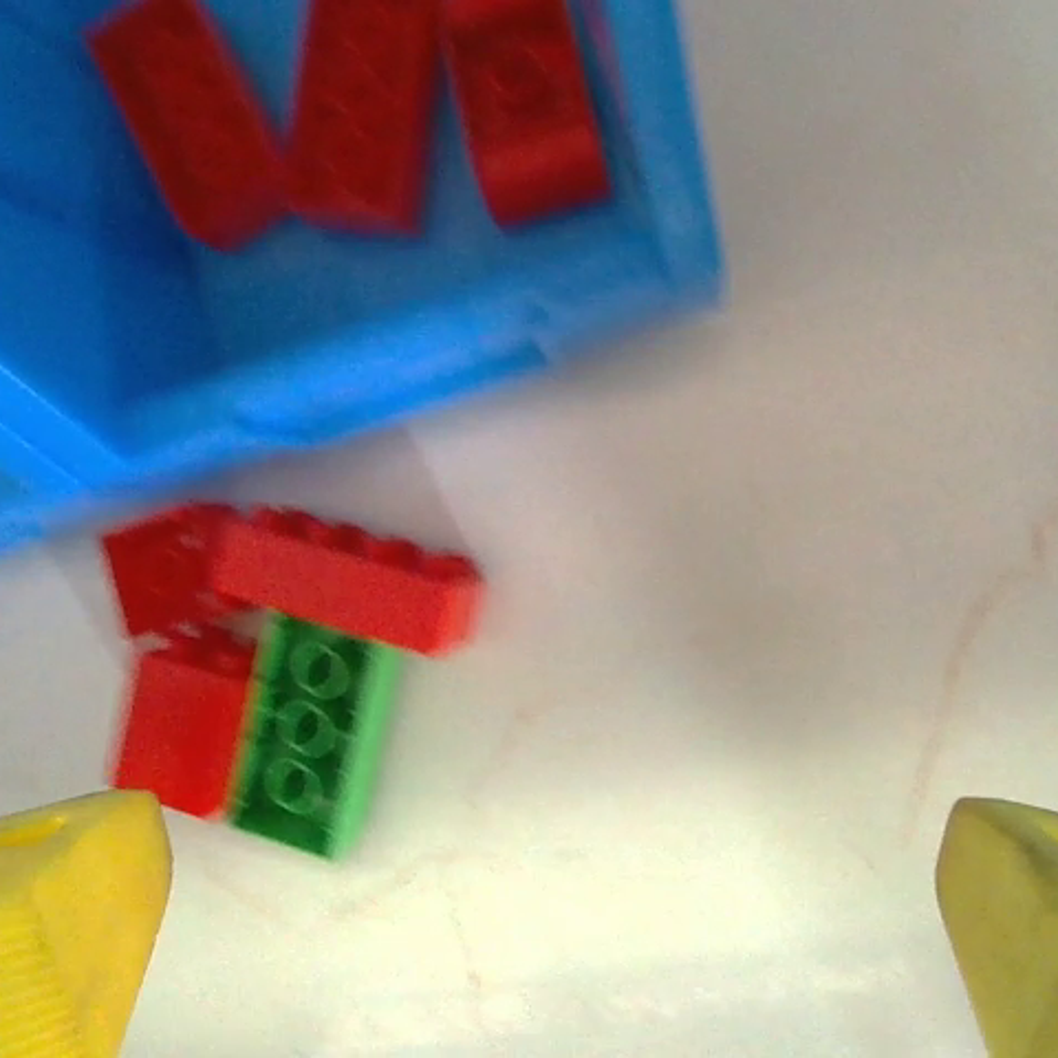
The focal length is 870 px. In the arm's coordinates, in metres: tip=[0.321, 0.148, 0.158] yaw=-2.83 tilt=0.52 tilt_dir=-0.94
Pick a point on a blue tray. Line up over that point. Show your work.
Blue tray: pixel (100, 358)
Where the gripper would land: (649, 669)
Offset right in the picture ~ -0.122 m
Offset up in the picture ~ 0.076 m
Picture right, in the arm's axes = (cos(yaw), sin(yaw)) = (cos(-2.83), sin(-2.83)) = (-0.952, -0.307)
Picture up, in the arm's axes = (-sin(yaw), cos(yaw)) = (0.307, -0.952)
Move = offset right * picture right + offset up * picture up = -0.122 * (-0.952, -0.307) + 0.076 * (0.307, -0.952) = (0.139, -0.035) m
Target = tip + move = (0.321, 0.148) + (0.139, -0.035) = (0.460, 0.113) m
Distance to move = sqrt(0.139**2 + (-0.035)**2) = 0.143 m
Lined up to begin with (within 0.02 m)? 0.143 >= 0.02, so no
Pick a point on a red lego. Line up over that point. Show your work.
Red lego: pixel (512, 49)
Where the gripper would land: (649, 669)
Offset right in the picture ~ -0.032 m
Offset up in the picture ~ 0.158 m
Picture right, in the arm's axes = (cos(yaw), sin(yaw)) = (cos(-2.83), sin(-2.83)) = (-0.952, -0.307)
Picture up, in the arm's axes = (-sin(yaw), cos(yaw)) = (0.307, -0.952)
Move = offset right * picture right + offset up * picture up = -0.032 * (-0.952, -0.307) + 0.158 * (0.307, -0.952) = (0.079, -0.141) m
Target = tip + move = (0.321, 0.148) + (0.079, -0.141) = (0.400, 0.007) m
Distance to move = sqrt(0.079**2 + (-0.141)**2) = 0.162 m
Lined up to begin with (within 0.02 m)? 0.162 >= 0.02, so no
